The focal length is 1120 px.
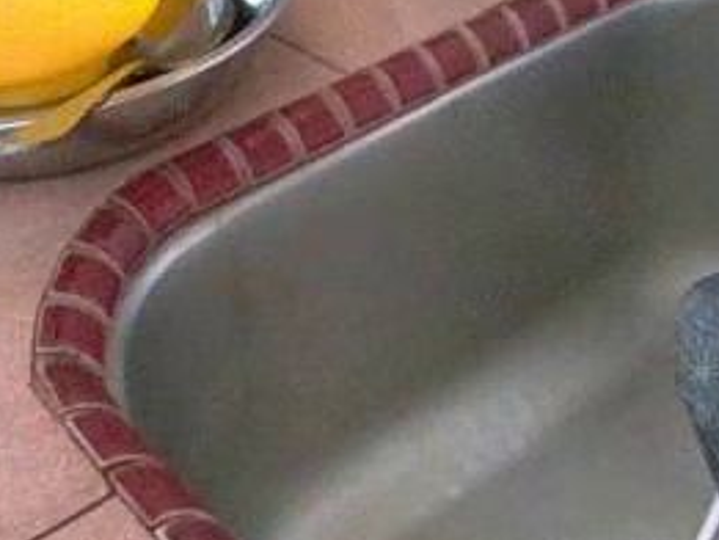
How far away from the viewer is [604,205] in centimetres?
43.3

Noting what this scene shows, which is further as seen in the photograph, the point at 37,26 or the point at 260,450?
the point at 260,450

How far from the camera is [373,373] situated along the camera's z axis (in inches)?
15.13

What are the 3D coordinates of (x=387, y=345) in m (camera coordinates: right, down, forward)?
(0.009, 0.026, 0.385)

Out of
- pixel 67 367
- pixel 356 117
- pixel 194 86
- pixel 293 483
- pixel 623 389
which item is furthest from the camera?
pixel 623 389

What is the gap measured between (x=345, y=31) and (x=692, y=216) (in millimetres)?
166

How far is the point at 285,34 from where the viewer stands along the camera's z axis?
371 millimetres

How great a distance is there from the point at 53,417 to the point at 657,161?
0.277m

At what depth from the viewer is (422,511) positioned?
0.397 metres

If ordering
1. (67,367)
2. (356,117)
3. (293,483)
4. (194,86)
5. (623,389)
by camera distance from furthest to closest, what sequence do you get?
(623,389) → (293,483) → (356,117) → (194,86) → (67,367)

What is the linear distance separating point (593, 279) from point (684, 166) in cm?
5.5

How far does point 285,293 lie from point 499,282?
0.103m

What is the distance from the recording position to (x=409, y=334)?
15.36 inches

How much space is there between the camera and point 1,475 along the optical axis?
0.732ft

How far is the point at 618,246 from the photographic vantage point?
0.448 metres

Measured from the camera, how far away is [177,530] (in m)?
0.211

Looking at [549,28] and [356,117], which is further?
[549,28]

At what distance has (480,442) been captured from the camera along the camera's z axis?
416 mm

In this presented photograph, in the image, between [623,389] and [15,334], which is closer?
[15,334]

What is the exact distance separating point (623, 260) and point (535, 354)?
54 millimetres

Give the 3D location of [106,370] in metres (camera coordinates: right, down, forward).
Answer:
(-0.060, 0.024, 0.259)

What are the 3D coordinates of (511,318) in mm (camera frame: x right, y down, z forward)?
(56, 18, 425)

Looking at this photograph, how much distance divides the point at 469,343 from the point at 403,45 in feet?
0.379
